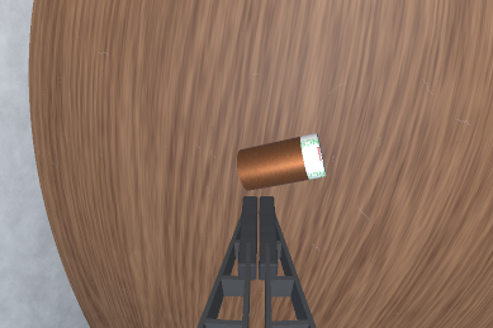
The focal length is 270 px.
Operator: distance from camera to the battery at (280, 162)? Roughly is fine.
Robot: 186 millimetres.
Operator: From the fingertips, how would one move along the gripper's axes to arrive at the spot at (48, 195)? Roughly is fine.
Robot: 306 millimetres to the left, 134 millimetres down, 139 millimetres forward.
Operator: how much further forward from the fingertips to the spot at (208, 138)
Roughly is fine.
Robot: 110 millimetres.
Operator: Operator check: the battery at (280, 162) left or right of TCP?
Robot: Right.
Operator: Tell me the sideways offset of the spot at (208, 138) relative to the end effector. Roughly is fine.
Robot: 43 millimetres to the left.
